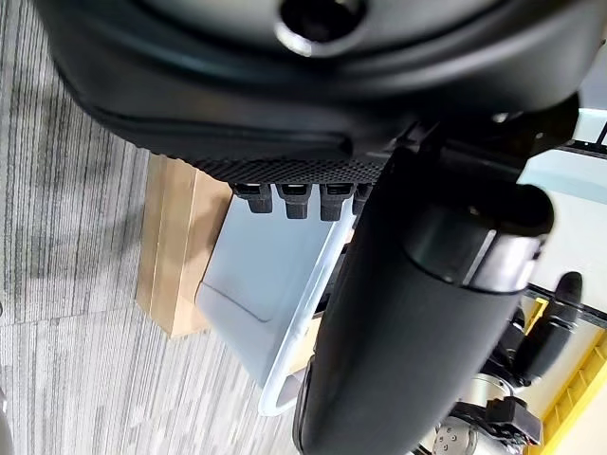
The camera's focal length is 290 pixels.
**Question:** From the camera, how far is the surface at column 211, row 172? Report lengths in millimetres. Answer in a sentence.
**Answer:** From the viewpoint of this photo, the surface at column 211, row 172 is 103 millimetres away.

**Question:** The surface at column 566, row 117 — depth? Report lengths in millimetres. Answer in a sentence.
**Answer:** The estimated depth of the surface at column 566, row 117 from the camera is 50 millimetres.

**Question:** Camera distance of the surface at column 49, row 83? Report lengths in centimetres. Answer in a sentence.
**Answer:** From the lens, the surface at column 49, row 83 is about 44.7 centimetres away.

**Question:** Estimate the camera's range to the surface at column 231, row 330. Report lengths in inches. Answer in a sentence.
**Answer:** Measured from the camera, the surface at column 231, row 330 is 21.8 inches away.

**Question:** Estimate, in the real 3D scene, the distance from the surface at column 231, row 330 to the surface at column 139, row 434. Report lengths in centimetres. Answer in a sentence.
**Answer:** The estimated distance from the surface at column 139, row 434 to the surface at column 231, row 330 is 62.7 centimetres.

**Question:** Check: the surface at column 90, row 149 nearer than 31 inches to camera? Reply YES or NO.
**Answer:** YES

